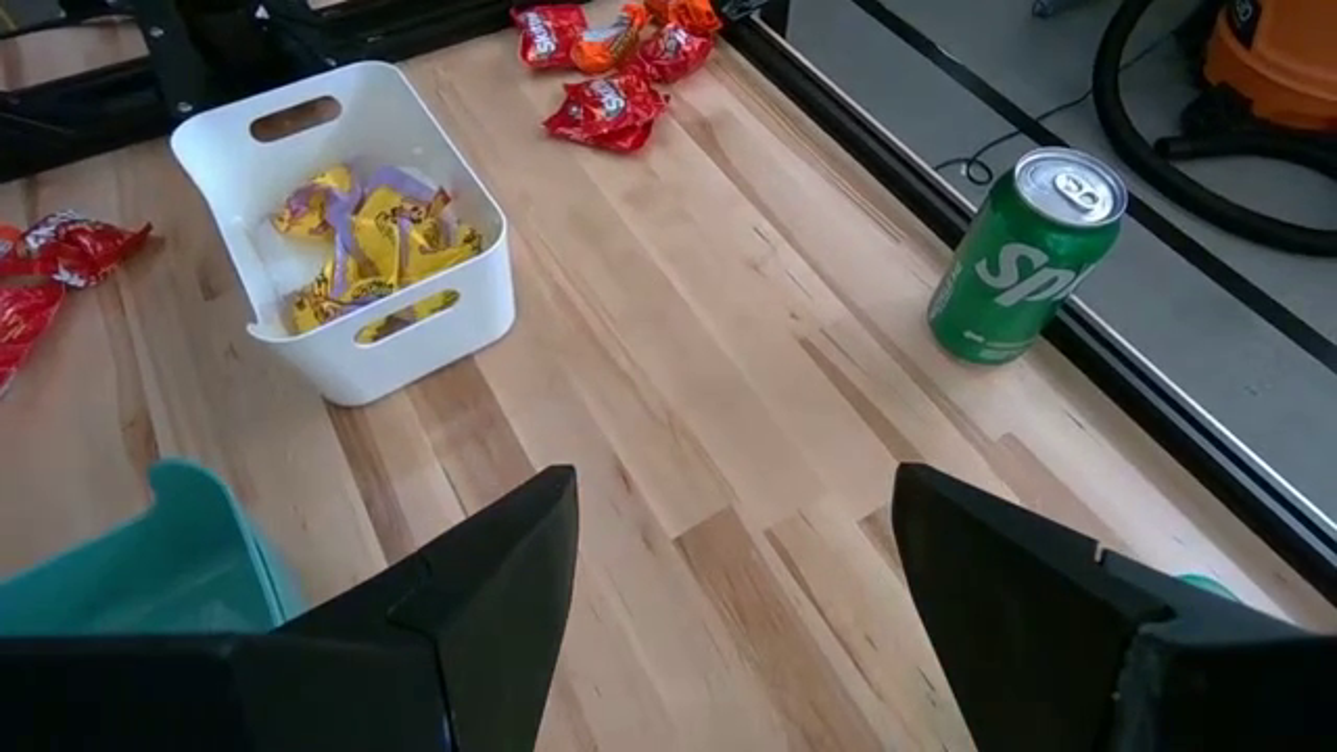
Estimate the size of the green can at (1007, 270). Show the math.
Real span ≈ 12.5 cm
Endpoints: (945, 346), (1097, 162)
Span in pixels = √((1097 - 945)² + (346 - 162)²) = 239 px
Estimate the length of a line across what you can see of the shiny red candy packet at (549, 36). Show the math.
Real span ≈ 4.9 cm
Endpoints: (521, 36), (579, 36)
Span in pixels = 579 - 521 = 58 px
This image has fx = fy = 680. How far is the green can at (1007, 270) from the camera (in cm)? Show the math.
Distance = focal length · real span / span in pixels = 680 · 12.5 / 239 = 35.6 cm
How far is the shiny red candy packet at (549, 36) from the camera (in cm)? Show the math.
Distance = focal length · real span / span in pixels = 680 · 4.9 / 58 = 57.4 cm
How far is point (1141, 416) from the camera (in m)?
0.401
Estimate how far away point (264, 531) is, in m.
0.354
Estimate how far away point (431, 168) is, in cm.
44.5
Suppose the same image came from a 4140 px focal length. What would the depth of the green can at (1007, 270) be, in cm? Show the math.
Distance = focal length · real span / span in pixels = 4140 · 12.5 / 239 = 216.5 cm
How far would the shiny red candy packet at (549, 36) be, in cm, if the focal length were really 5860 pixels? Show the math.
Distance = focal length · real span / span in pixels = 5860 · 4.9 / 58 = 495.1 cm
